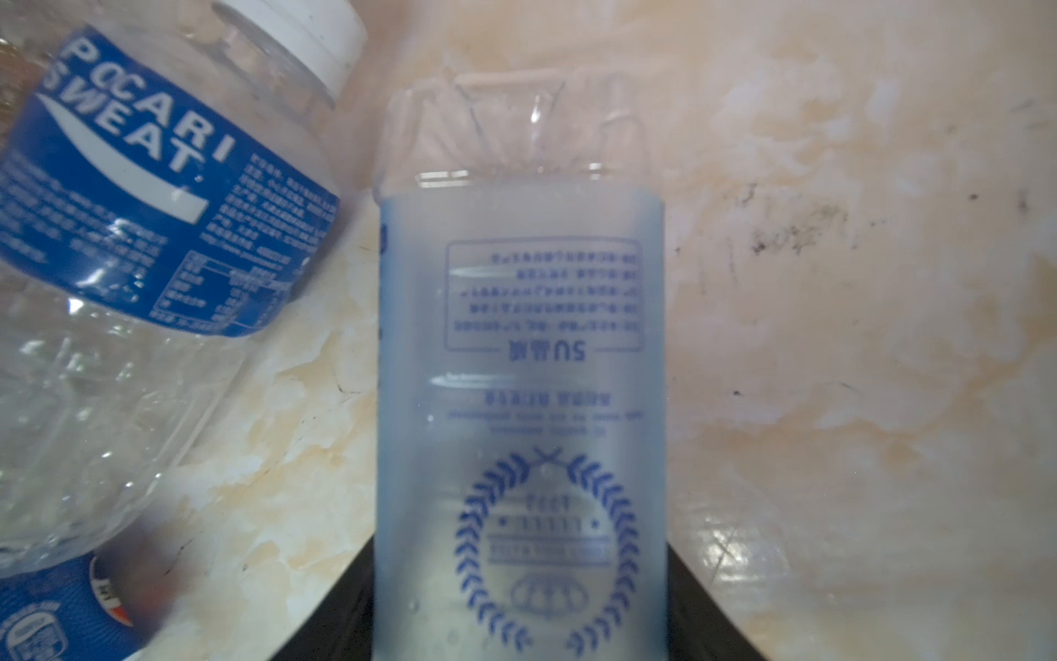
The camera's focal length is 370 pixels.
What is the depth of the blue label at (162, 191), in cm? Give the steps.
Physical size ~ 4.6 cm
Opposite edges: (93, 300), (213, 112)
Size in the image = sqrt((213 - 93)**2 + (300 - 112)**2) = 223 px
Distance from the camera = focal length * physical size / size in the image = 370 * 4.6 / 223 = 7.6 cm
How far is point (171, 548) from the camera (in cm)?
13.4
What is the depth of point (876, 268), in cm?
10.4
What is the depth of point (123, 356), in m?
0.089
